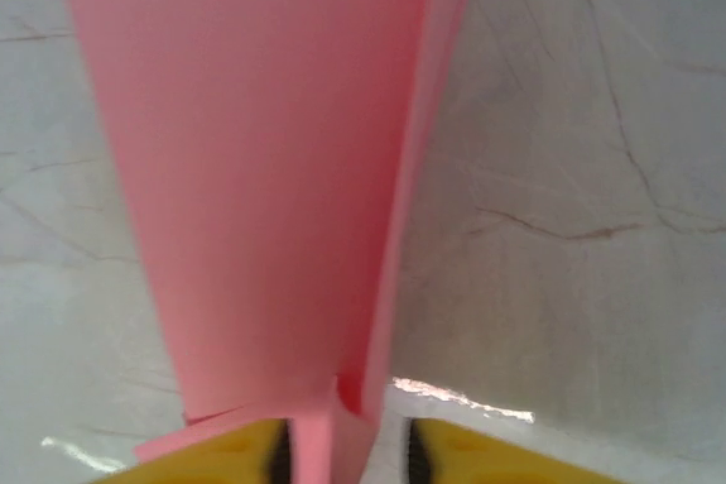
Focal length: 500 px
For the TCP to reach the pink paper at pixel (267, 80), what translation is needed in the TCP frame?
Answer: Go 2 cm to the left, 6 cm up and 4 cm forward.
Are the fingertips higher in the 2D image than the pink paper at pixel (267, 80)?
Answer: No.
